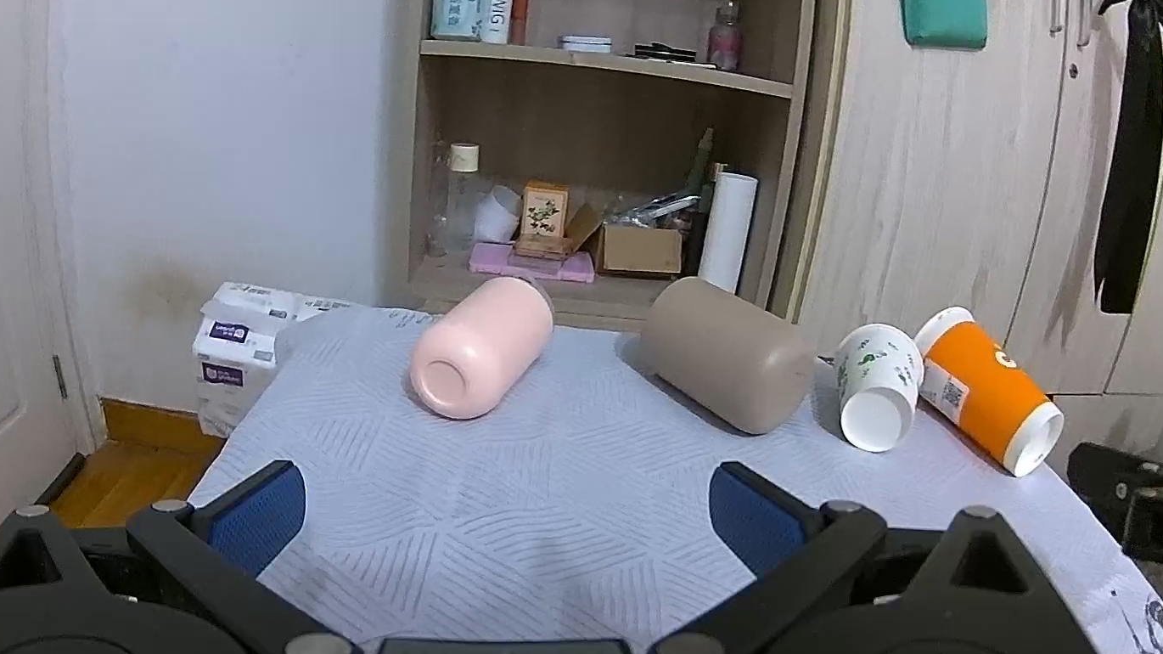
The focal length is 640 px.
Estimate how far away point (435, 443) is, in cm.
34.8
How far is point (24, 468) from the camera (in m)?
1.08
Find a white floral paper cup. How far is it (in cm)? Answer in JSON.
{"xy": [879, 385], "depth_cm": 35.6}
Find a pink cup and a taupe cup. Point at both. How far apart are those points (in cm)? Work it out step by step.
Pink cup: pixel (480, 351), depth ≈ 35.9 cm
Taupe cup: pixel (727, 355), depth ≈ 37.6 cm
Gap in the image plane ≈ 15.1 cm
Depth gap = 37.6 - 35.9 = 1.7 cm
Distance = sqrt(gap in the image plane^2 + depth gap^2) = sqrt(15.1^2 + 1.7^2) = 15.2 cm
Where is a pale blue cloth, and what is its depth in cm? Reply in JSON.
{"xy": [510, 474], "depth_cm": 32.8}
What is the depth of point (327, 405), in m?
0.37
